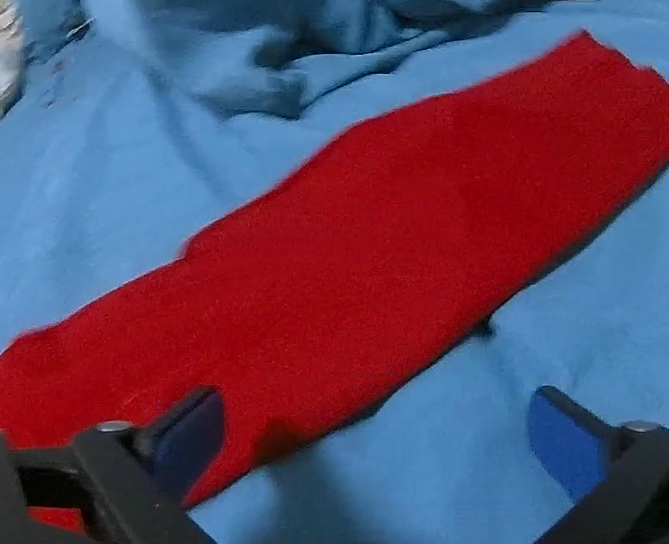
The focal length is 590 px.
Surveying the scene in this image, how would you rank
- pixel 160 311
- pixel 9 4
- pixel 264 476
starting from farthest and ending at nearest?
pixel 9 4, pixel 160 311, pixel 264 476

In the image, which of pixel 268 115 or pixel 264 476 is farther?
pixel 268 115

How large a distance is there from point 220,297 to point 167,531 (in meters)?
0.173

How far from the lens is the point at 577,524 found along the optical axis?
6.5cm

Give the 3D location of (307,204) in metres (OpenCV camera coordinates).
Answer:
(-0.012, -0.030, 0.258)

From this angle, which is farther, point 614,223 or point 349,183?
point 349,183

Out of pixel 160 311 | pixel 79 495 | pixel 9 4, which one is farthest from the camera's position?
pixel 9 4

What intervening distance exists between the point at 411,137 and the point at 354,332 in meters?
0.102

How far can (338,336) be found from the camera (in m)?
0.200

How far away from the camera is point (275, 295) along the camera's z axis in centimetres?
22.7

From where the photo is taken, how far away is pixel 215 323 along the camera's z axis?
0.754 ft

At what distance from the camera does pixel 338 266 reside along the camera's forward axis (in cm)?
22.3

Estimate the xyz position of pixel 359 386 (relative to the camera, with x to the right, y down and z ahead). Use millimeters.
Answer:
(7, 36, 182)

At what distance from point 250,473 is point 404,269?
0.088 metres

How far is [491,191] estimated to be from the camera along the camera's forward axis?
214 mm

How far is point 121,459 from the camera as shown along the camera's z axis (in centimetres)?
8.7

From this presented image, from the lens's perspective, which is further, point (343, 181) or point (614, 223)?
point (343, 181)

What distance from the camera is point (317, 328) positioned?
0.677 feet

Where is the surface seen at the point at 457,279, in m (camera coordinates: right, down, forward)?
(0.041, 0.002, 0.194)

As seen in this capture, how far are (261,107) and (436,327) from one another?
0.201 meters

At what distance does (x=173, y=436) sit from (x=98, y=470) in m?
0.027

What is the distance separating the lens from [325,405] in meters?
0.182

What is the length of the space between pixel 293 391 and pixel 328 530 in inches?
1.95
